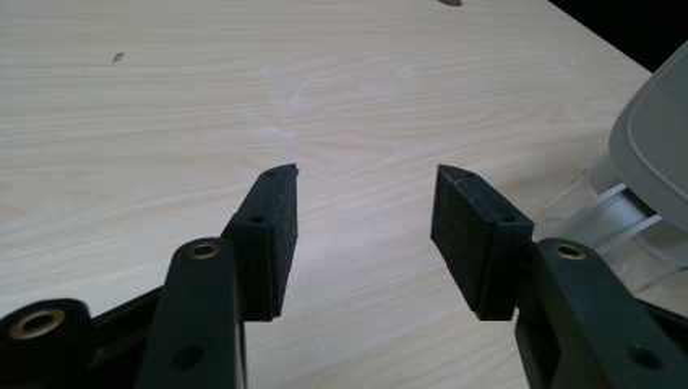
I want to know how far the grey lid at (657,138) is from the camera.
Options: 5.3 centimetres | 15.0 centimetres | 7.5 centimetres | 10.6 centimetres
15.0 centimetres
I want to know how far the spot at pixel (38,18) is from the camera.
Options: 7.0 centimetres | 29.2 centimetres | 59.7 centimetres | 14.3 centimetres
29.2 centimetres
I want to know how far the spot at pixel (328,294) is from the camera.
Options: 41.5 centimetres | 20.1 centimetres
20.1 centimetres
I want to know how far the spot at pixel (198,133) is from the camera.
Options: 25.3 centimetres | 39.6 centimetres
25.3 centimetres
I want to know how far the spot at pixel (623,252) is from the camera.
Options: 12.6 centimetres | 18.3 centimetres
18.3 centimetres
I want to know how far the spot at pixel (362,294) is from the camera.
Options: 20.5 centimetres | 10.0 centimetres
20.5 centimetres
